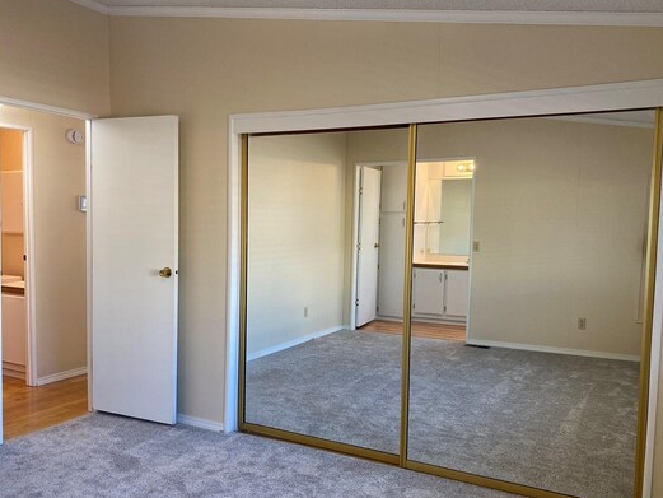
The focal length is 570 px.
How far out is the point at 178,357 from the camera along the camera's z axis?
12.2 ft

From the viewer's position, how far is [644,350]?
261cm

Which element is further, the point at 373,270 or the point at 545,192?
the point at 373,270

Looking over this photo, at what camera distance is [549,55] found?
2.74 meters

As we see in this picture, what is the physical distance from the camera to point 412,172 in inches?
126

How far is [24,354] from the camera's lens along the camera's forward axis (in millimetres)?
4505

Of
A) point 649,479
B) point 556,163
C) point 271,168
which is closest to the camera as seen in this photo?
point 649,479

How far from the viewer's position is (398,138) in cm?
331

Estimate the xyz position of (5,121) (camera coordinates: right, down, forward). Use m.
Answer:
(-2.39, -0.93, 4.17)

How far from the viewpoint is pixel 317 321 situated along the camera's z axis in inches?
178

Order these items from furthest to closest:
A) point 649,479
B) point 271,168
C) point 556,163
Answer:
point 271,168
point 556,163
point 649,479

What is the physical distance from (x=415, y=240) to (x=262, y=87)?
1.29 meters

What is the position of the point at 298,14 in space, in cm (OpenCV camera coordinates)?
(-19, -135, 332)

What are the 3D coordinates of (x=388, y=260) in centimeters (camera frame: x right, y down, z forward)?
(38, 8, 381)

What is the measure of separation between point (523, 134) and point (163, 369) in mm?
2603

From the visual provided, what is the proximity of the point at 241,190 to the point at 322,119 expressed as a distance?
28.1 inches

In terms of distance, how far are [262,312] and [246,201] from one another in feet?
3.01

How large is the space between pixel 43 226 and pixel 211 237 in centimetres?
174

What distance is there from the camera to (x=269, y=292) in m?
4.18

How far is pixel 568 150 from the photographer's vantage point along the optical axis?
125 inches

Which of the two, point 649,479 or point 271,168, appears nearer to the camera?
point 649,479

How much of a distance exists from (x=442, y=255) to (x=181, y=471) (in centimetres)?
197

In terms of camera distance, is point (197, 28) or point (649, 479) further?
point (197, 28)
